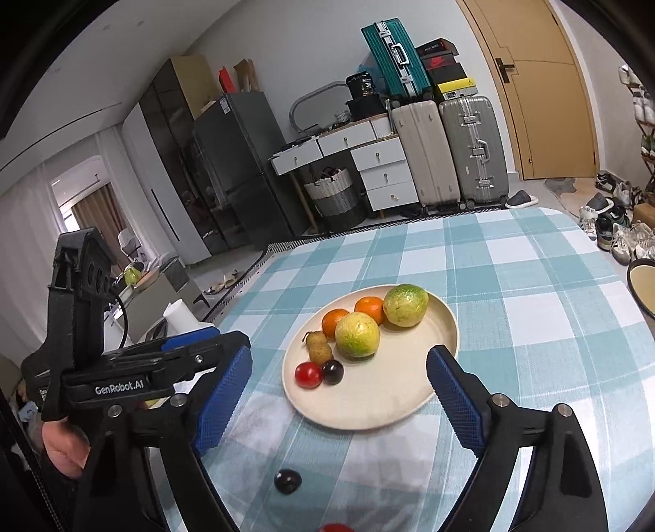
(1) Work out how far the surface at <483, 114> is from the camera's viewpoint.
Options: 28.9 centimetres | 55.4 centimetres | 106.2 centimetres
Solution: 106.2 centimetres
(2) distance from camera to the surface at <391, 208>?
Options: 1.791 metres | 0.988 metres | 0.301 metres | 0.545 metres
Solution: 1.791 metres
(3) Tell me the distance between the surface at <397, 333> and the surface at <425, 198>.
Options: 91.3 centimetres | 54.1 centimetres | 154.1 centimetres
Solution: 154.1 centimetres
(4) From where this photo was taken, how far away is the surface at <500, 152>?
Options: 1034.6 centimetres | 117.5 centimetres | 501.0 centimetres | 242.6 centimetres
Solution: 117.5 centimetres
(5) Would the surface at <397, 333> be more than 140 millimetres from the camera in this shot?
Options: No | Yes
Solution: Yes
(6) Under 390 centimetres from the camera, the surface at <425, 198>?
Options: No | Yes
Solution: Yes
